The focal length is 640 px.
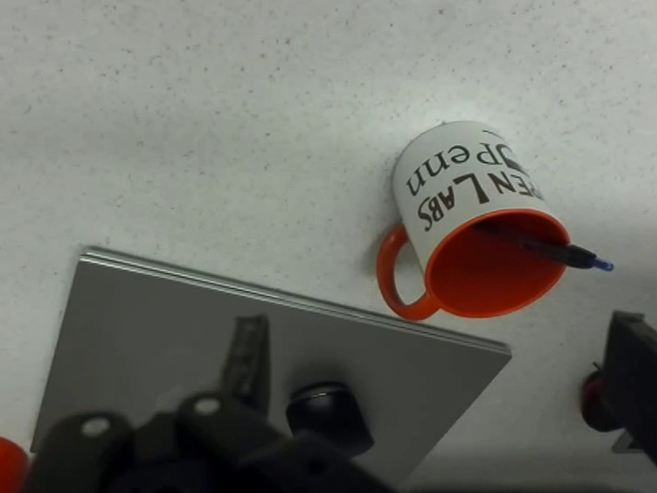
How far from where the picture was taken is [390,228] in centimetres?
47.0

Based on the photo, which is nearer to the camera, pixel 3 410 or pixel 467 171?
pixel 467 171

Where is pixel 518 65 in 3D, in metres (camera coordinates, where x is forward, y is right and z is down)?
(0.398, 0.117, -0.111)

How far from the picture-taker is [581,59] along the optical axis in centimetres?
40.1

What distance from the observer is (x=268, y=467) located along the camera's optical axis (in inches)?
3.56

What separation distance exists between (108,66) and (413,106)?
0.608 ft

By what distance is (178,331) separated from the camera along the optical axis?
48.6 centimetres

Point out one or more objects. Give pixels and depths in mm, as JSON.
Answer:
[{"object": "mug", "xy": [470, 198], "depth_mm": 356}]

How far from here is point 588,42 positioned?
0.39 metres

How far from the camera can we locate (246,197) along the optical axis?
1.430 feet

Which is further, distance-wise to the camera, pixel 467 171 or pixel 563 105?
pixel 563 105

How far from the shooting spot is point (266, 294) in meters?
0.48

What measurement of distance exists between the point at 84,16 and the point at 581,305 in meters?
0.44

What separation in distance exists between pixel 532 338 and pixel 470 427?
0.452 feet

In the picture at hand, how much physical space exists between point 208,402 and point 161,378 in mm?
426

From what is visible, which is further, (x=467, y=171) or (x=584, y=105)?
(x=584, y=105)

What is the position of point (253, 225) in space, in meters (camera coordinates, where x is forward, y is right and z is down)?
(0.452, -0.053, -0.015)

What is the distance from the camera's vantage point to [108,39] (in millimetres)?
356
